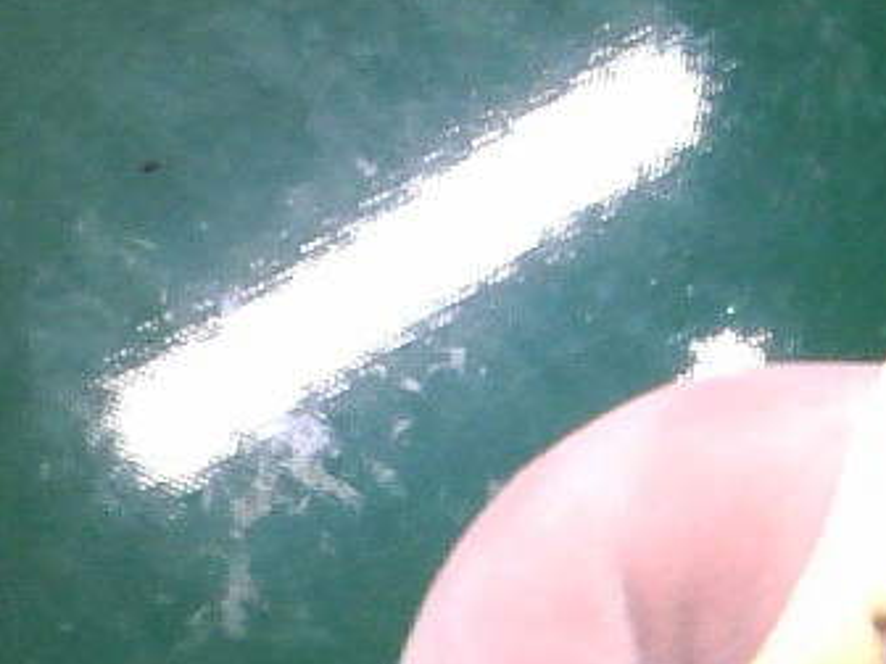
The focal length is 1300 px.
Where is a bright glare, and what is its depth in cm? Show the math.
Pixel: (183, 409)
Edge pixels: (122, 451), (703, 73)
Size in the image = √((703 − 122)² + (451 − 73)²) = 693 px
Real size ≈ 10.3 cm
Distance = focal length × real size / size in the image = 1300 × 10.3 / 693 = 19.3 cm
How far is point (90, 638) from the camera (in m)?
0.18
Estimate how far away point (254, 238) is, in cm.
19.4
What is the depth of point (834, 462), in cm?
12.2
